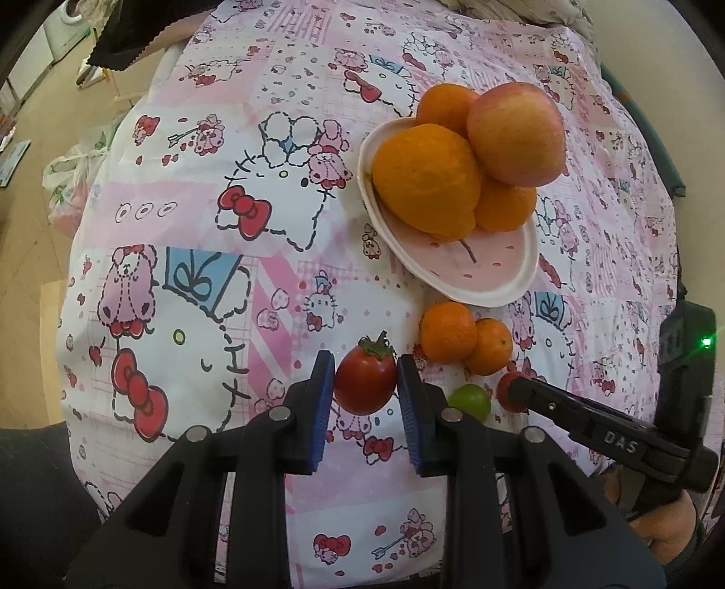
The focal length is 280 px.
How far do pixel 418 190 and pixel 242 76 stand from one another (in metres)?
0.224

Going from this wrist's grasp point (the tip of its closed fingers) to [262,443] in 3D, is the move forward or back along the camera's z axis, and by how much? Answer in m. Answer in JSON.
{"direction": "back", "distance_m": 0.067}

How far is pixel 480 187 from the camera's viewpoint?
0.190 metres

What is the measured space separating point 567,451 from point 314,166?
398 millimetres

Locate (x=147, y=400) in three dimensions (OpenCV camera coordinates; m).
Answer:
(-0.136, 0.069, 0.125)

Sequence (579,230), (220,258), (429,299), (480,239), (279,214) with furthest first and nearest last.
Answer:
(579,230), (480,239), (429,299), (279,214), (220,258)

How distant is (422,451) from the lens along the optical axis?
6.7cm

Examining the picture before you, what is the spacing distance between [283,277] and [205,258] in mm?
53

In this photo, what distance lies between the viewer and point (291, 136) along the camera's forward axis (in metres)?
0.207

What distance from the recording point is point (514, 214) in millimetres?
216

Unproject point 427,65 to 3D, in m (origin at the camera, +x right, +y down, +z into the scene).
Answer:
(0.097, -0.346, 0.318)

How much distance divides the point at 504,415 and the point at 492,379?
3.6 centimetres

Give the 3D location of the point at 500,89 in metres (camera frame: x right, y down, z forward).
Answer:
(0.094, -0.139, 0.139)

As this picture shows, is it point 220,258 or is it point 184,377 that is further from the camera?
point 220,258

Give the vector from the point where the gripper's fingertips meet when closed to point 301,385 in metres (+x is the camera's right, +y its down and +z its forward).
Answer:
(-0.023, 0.000, -0.033)

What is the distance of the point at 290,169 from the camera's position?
0.199 m

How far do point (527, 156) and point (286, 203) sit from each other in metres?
0.167

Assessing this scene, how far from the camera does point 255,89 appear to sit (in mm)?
205

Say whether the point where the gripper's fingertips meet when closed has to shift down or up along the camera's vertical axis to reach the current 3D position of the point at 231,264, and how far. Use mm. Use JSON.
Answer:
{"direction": "up", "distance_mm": 51}

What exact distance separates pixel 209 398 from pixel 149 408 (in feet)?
0.146

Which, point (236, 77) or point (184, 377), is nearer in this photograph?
point (184, 377)

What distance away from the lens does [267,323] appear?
164mm

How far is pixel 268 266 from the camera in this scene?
17.1 cm

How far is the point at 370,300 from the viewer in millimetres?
196

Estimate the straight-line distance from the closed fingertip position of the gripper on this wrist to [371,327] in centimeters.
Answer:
6.2

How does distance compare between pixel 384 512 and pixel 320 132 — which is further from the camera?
pixel 320 132

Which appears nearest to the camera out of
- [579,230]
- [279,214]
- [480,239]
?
[279,214]
